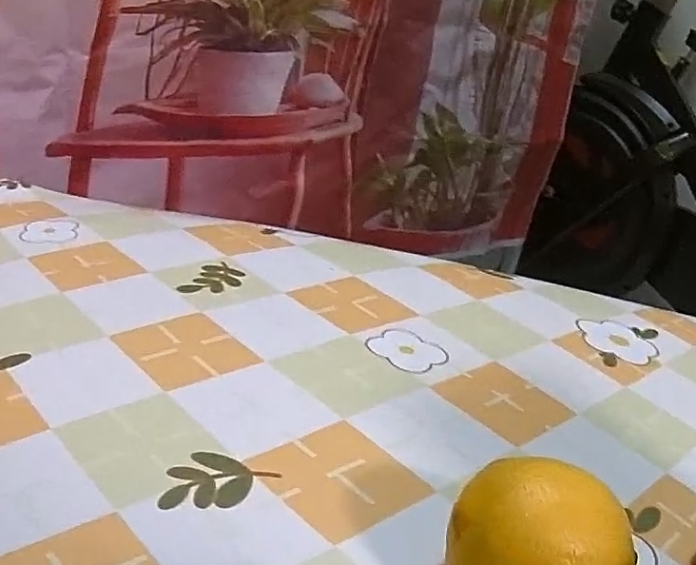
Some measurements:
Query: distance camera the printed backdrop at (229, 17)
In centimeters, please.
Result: 81.8 cm, roughly.
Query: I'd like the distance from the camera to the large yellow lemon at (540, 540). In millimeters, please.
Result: About 197 mm from the camera.
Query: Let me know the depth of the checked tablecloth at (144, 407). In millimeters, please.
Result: About 297 mm.
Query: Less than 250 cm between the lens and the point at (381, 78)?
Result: Yes
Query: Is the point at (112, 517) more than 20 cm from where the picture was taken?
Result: Yes
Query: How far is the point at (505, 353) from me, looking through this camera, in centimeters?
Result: Approximately 39.7 cm.
